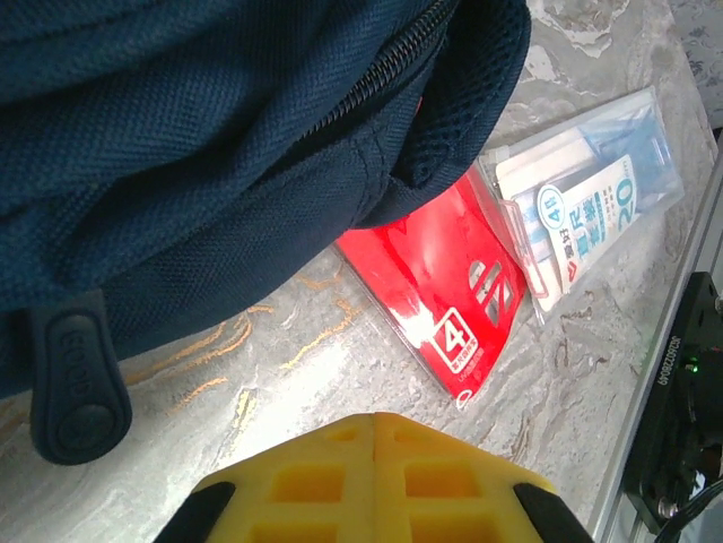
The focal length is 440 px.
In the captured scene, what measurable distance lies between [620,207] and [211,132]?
0.901ft

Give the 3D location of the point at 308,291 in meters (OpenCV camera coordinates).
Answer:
(-0.019, 0.006, 0.148)

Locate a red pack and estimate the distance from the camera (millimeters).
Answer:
(446,289), 177 millimeters

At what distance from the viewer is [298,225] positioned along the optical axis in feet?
0.28

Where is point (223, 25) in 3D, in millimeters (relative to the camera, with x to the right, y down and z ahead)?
(-22, -38, 68)

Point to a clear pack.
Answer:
(588, 204)

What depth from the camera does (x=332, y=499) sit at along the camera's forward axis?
0.214 feet

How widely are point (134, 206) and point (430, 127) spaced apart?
6.9cm

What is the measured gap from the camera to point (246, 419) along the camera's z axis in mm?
133

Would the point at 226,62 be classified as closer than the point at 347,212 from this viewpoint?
Yes

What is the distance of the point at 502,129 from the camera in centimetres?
21.9

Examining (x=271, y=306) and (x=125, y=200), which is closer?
(x=125, y=200)

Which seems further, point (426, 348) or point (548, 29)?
point (548, 29)

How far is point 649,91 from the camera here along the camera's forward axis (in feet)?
1.08

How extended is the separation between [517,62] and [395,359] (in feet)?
0.35

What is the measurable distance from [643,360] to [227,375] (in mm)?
280

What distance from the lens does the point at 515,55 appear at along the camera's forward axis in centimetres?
10.6

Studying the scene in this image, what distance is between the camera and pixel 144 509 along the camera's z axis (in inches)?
4.52

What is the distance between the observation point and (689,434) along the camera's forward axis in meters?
0.30
